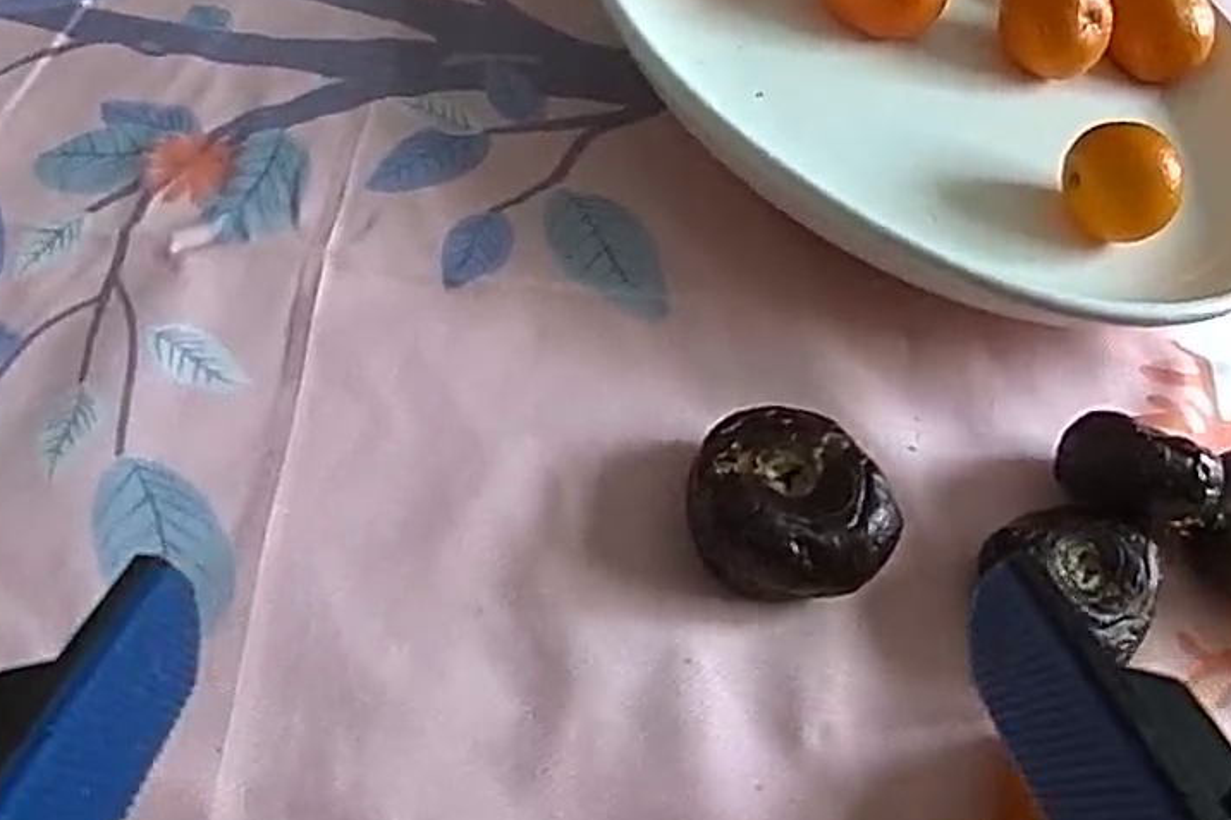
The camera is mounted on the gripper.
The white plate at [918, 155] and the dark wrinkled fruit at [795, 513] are 14.0 centimeters apart.
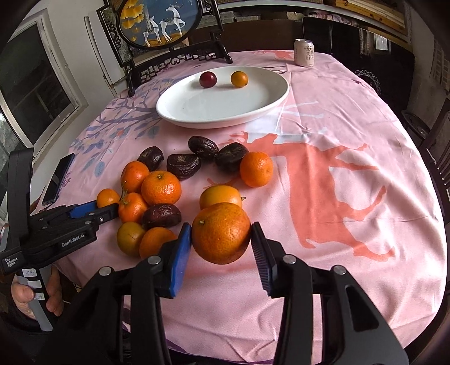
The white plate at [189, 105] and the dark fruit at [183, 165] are 18.0 centimeters apart.
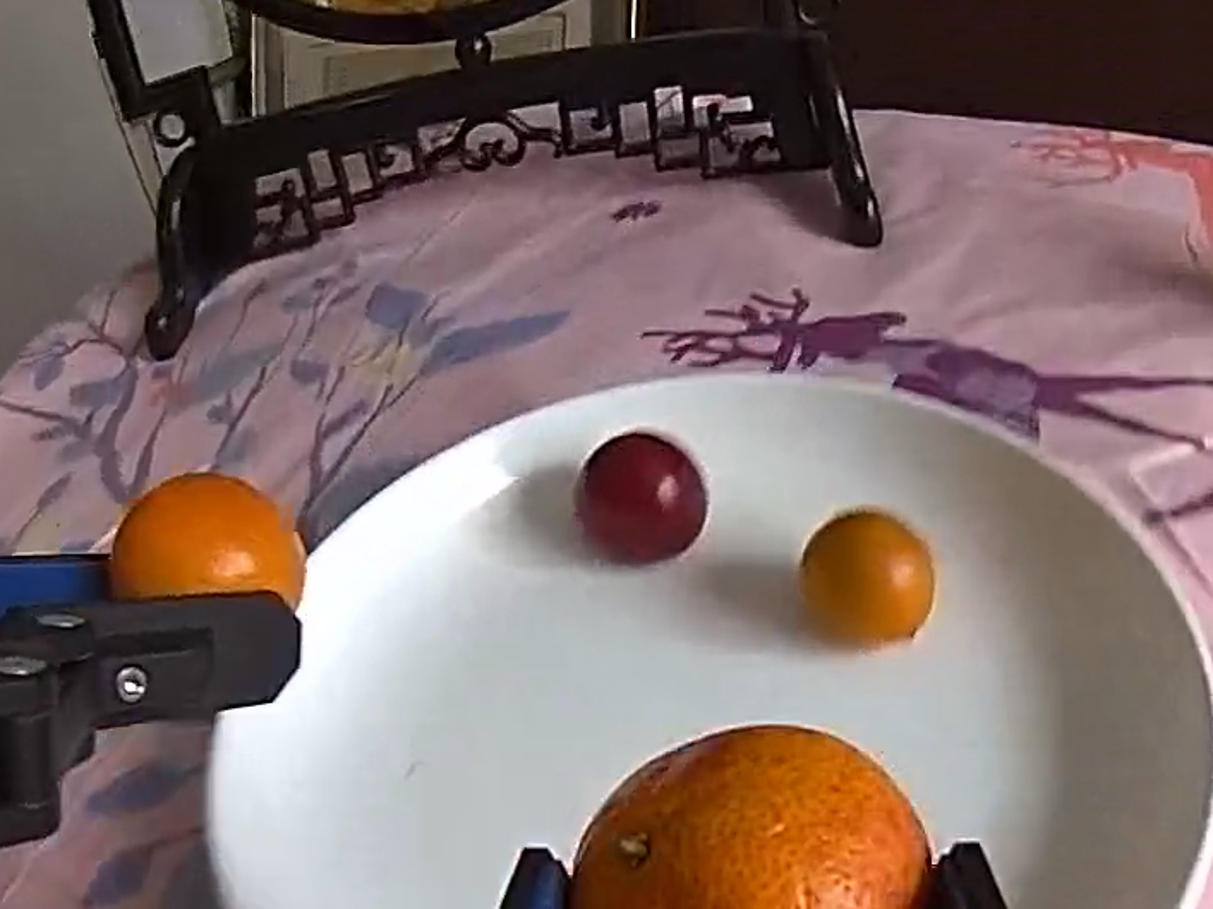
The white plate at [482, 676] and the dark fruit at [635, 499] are 6.8 centimeters apart.
